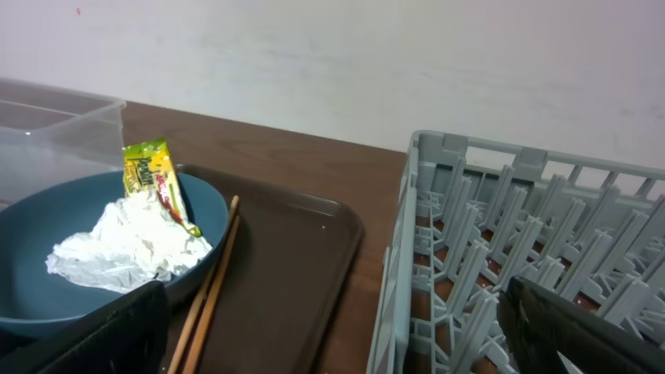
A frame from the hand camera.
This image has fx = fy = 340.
<question>How far do I shift left or right to line up with the bowl near (45, 301)?
Options: right: 0.229 m | left: 0.229 m</question>
<answer>left: 0.229 m</answer>
<question>Distance the end effector must still advance to draw level with the snack wrapper near (151, 175)?
Options: 0.256 m | 0.072 m | 0.136 m | 0.483 m</question>
<answer>0.256 m</answer>
<question>I need the approach-axis distance from the fingertips to the bowl near (45, 301).
Options: 0.482 m | 0.251 m | 0.068 m | 0.131 m</question>
<answer>0.131 m</answer>
<question>Which side would I find the snack wrapper near (151, 175) on relative to my fingers, left or right?
Options: left | right</question>
<answer>left</answer>
